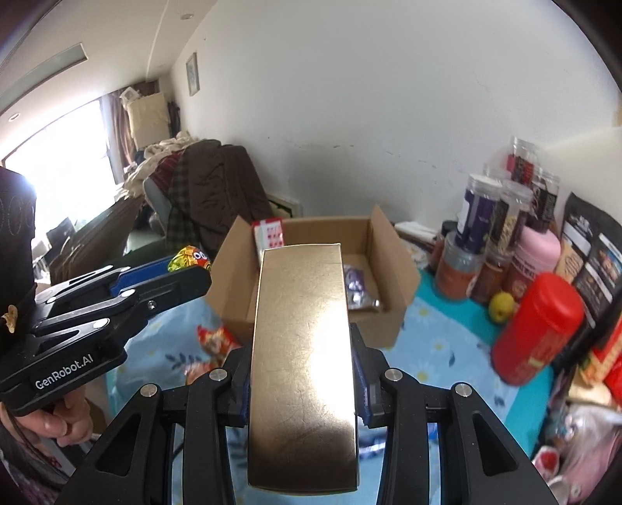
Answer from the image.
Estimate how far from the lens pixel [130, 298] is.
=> Approximately 8.8 centimeters.
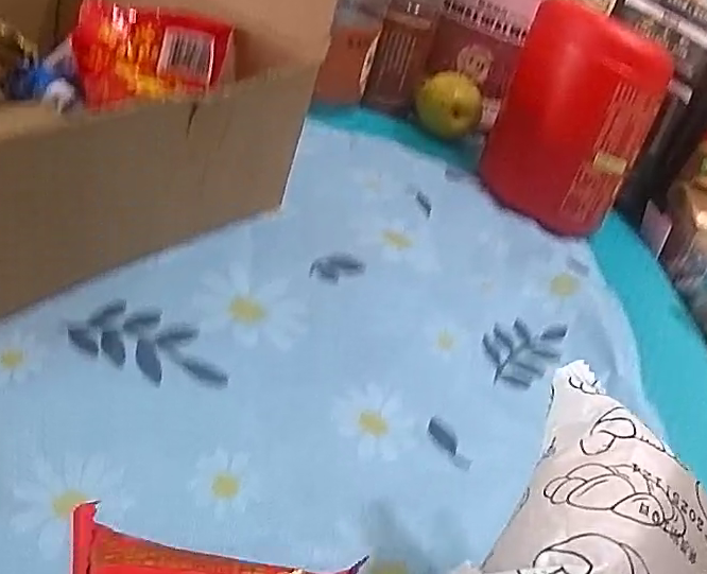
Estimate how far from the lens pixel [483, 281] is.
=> Approximately 35.5 centimeters.
